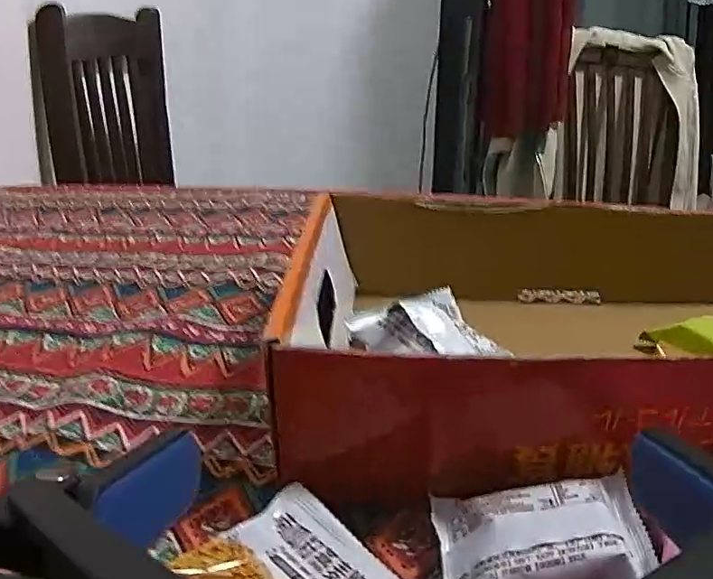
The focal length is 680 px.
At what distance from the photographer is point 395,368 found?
0.741 ft

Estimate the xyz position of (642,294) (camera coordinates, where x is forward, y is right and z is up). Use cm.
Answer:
(45.0, 20.2, -0.5)

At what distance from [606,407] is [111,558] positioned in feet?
0.640

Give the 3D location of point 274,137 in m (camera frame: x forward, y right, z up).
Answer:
(1.970, -0.248, 0.449)

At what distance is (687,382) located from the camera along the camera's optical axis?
0.223 meters

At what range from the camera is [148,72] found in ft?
3.822

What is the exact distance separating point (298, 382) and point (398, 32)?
1.839 meters

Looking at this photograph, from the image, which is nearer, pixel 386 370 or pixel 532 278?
pixel 386 370

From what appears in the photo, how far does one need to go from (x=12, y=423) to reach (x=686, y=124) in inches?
67.30

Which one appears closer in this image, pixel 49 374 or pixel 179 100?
pixel 49 374

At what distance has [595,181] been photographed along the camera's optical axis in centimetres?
166.4

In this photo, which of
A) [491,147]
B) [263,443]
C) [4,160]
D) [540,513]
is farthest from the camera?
[491,147]

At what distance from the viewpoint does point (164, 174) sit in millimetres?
1226

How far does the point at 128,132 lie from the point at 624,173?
123.0 centimetres

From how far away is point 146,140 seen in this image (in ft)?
3.880

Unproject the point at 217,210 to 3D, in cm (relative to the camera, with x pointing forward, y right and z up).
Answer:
(66.4, -14.0, 7.8)

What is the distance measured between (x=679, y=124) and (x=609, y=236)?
4.503ft

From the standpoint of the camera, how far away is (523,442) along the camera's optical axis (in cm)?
23.5

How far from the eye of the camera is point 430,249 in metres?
0.447

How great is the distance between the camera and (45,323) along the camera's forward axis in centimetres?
40.4

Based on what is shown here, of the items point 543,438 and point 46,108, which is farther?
point 46,108

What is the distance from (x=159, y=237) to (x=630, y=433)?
455mm

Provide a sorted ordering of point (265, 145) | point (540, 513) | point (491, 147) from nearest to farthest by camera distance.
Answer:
point (540, 513) < point (491, 147) < point (265, 145)
